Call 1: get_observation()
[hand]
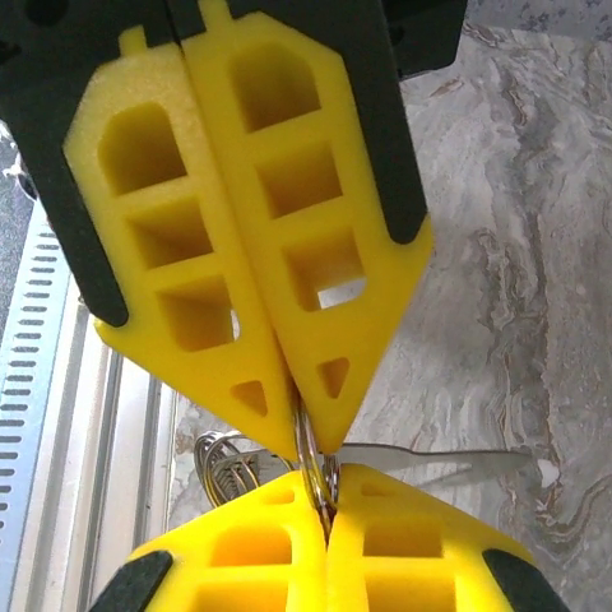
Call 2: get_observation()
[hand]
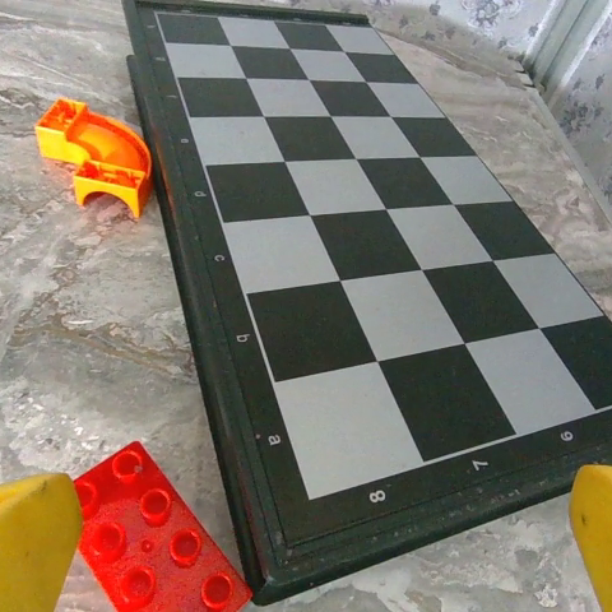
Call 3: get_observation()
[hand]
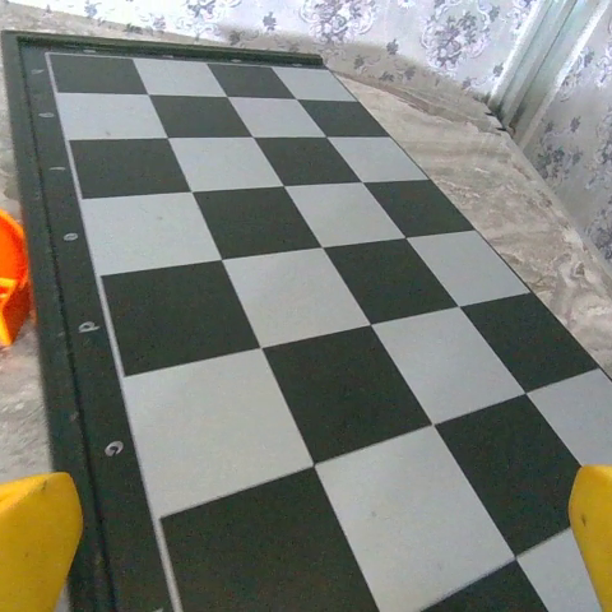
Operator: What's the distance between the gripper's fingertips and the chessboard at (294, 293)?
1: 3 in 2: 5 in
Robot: 1
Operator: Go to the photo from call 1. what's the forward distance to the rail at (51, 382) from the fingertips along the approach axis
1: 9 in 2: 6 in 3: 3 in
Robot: 1
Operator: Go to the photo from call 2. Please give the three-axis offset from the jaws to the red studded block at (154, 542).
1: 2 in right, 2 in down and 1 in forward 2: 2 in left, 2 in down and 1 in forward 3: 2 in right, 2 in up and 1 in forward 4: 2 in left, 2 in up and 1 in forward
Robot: 2
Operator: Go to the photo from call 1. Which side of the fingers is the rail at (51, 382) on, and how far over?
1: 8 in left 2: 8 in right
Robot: 1
